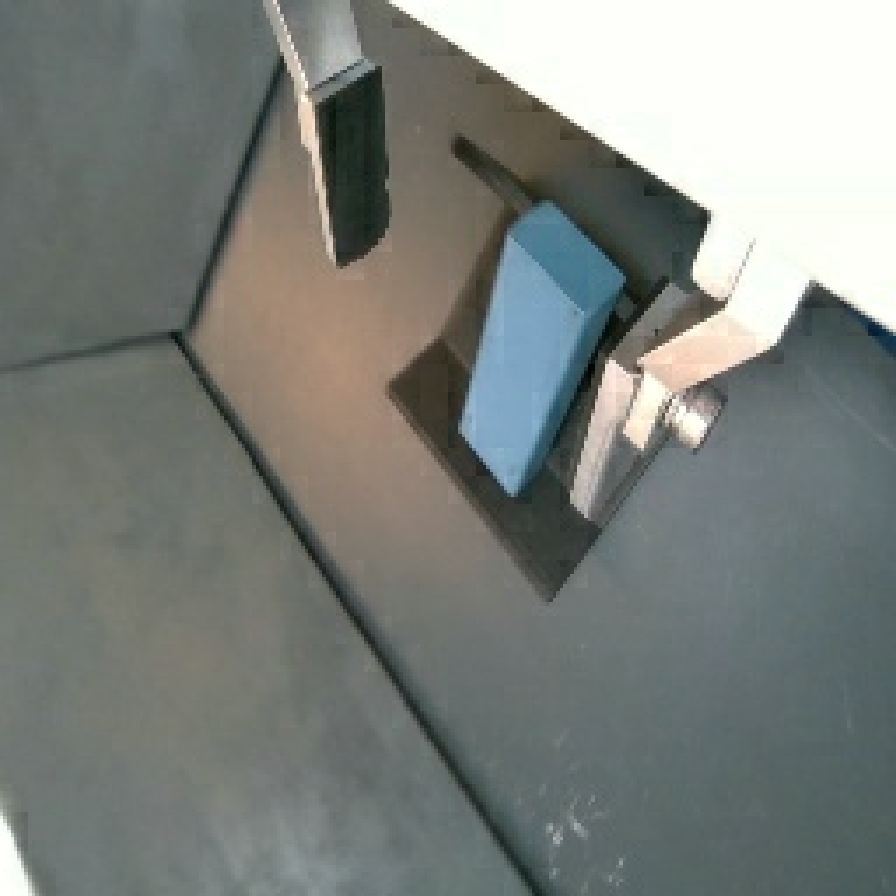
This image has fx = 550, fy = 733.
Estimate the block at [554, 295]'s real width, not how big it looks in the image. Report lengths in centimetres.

Around 4.3 cm.

